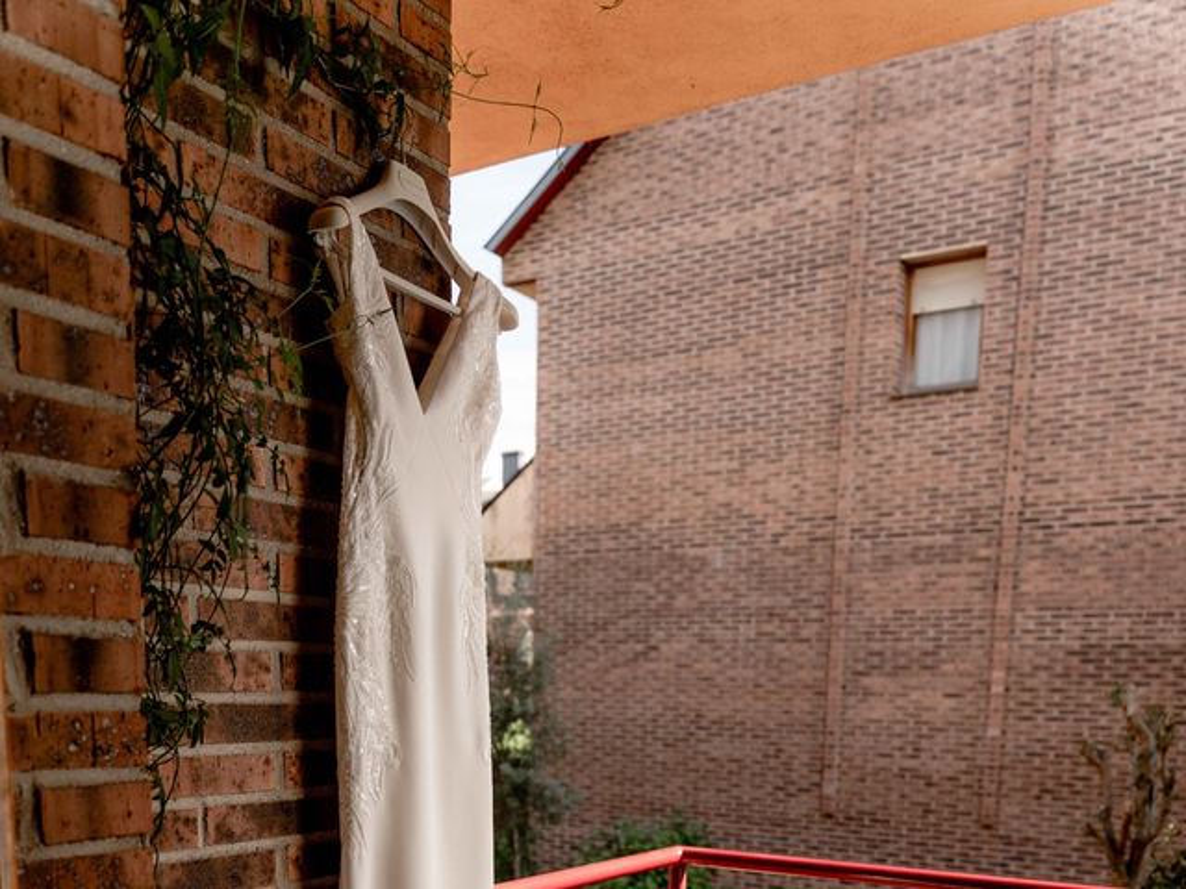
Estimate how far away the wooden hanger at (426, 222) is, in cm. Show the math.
Edges: (389, 162), (509, 332)
Real size ≈ 30.0 cm
Size in the image = √((509 − 389)² + (332 − 162)²) = 208 px
Focal length ≈ 1040 px
Distance = focal length × real size / size in the image = 1040 × 30.0 / 208 = 150.0 cm
